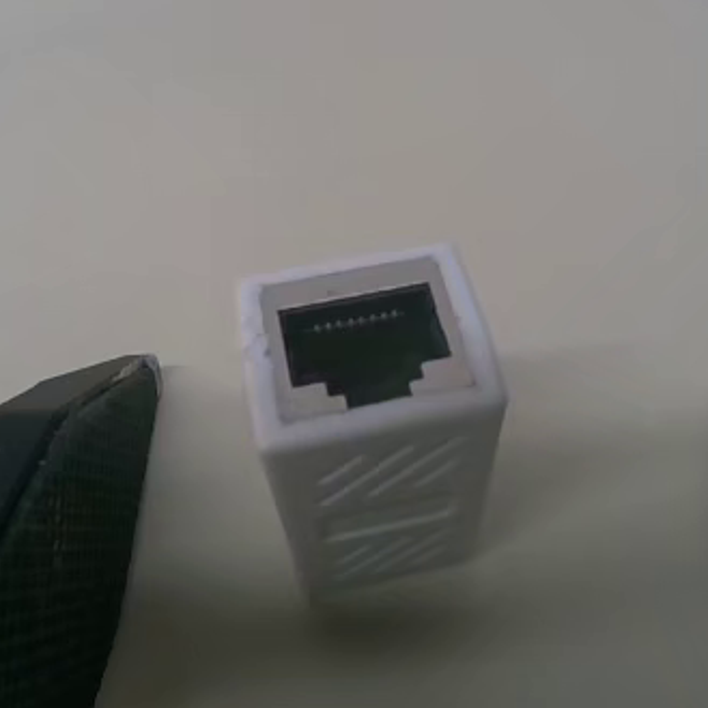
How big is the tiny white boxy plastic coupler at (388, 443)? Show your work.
Physical size ≈ 3.4 cm
Edge pixels: (338, 266), (425, 570)
Apparent size = √((425 - 338)² + (570 - 266)²) = 316 px
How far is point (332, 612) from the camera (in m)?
0.09
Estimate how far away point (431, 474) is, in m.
0.08
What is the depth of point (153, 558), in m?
0.09
